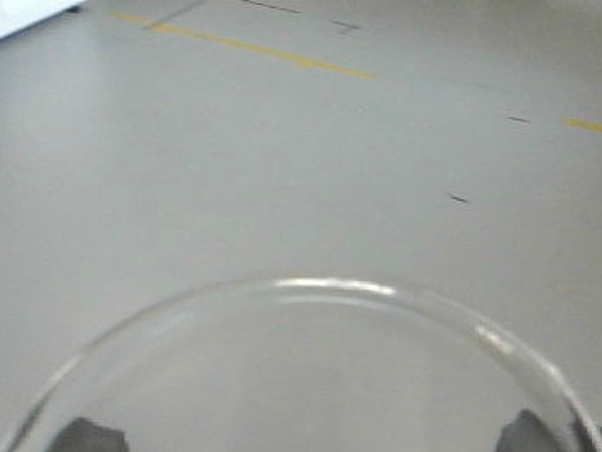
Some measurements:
In this image, the depth of pixel [169, 419] is roughly 0.14 m.
Of pixel [423, 134] and pixel [231, 231], the more distant from the viewpoint is pixel [423, 134].
Pixel [403, 173] sits 2.41 m from the camera.
Pixel [403, 173] and pixel [169, 419] are 2.30 m apart.
Pixel [455, 238] sits 2.13 m from the camera.
Along the camera's viewing axis, pixel [492, 245] is 2.12 m out.
In camera coordinates, pixel [144, 213] has a depth of 2.14 m.
